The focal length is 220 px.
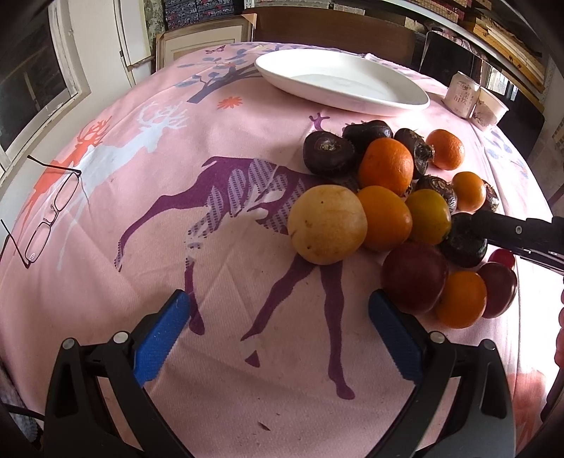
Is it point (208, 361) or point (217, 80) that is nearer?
point (208, 361)

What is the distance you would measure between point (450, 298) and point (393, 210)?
0.063 m

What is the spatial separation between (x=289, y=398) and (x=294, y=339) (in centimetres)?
3.3

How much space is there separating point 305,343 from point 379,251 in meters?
0.069

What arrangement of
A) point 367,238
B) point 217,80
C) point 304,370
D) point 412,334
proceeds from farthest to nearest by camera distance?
point 217,80 → point 367,238 → point 304,370 → point 412,334

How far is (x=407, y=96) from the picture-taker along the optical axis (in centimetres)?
24.4

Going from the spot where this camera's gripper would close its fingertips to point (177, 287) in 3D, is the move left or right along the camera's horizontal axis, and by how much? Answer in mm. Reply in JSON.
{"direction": "left", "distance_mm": 60}

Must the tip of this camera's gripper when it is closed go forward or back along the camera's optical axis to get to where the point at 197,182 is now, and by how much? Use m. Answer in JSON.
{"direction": "forward", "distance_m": 0.026}

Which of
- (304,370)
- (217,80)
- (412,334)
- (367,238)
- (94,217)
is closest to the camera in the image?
(412,334)

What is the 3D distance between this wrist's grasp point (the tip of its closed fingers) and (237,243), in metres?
0.037

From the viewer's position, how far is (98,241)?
12.9 cm

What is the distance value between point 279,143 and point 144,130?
0.545 feet

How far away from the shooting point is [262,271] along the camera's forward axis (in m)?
0.122

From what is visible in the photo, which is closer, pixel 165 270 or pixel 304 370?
pixel 304 370

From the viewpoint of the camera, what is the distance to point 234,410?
0.258ft

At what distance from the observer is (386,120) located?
0.213 meters

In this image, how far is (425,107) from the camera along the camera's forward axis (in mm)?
185

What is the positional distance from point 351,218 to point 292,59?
34.8cm

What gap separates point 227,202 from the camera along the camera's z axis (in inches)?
5.79

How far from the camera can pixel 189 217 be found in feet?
0.462

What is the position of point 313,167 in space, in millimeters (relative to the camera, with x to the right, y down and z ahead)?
(25, -47, 152)

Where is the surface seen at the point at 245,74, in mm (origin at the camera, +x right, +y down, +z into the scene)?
(-56, -257, 283)

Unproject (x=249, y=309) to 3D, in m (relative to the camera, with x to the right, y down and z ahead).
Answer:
(-0.016, 0.042, 0.110)

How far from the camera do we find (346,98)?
6.92 inches

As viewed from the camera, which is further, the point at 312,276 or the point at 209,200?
the point at 209,200

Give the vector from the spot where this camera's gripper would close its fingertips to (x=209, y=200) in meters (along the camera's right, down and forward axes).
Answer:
(-0.049, -0.056, 0.016)

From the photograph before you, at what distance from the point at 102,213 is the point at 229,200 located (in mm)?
120
